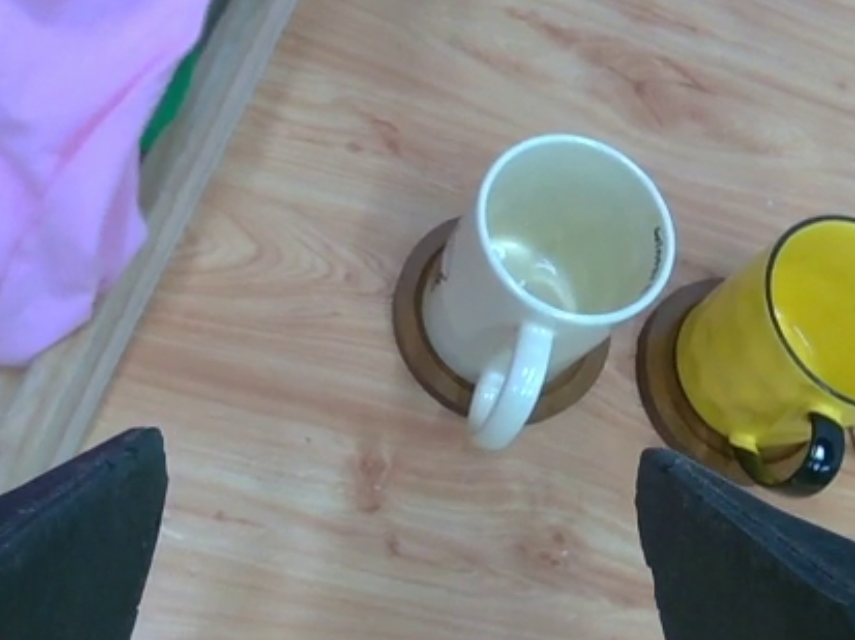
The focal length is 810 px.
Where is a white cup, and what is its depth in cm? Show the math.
Position in the image: (562, 249)
Endpoints: (444, 361), (637, 168)
Size in pixels = √((637 − 444)² + (361 − 168)²) = 273 px
Real size ≈ 11.9 cm
Depth = focal length × real size / size in pixels = 810 × 11.9 / 273 = 35.3 cm
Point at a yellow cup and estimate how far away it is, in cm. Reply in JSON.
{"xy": [824, 340], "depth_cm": 40.1}
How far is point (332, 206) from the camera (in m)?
0.407
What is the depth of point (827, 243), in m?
0.358
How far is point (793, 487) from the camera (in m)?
0.327
